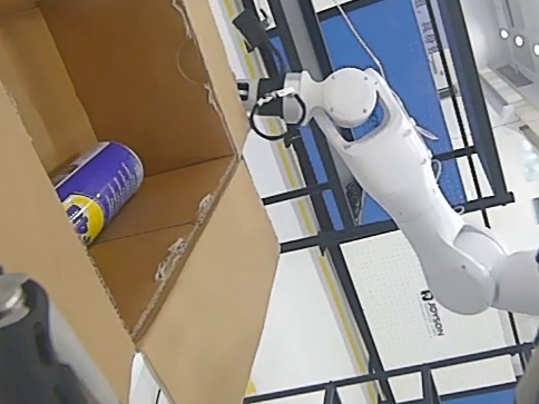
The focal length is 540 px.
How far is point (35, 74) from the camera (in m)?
0.52
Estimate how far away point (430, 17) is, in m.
3.20
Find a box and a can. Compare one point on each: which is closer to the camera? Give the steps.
Box: pixel (60, 33), depth ≈ 56.1 cm
Can: pixel (105, 176), depth ≈ 49.5 cm
Compare the depths: 49.5 < 56.1
Answer: can
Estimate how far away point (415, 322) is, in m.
3.66
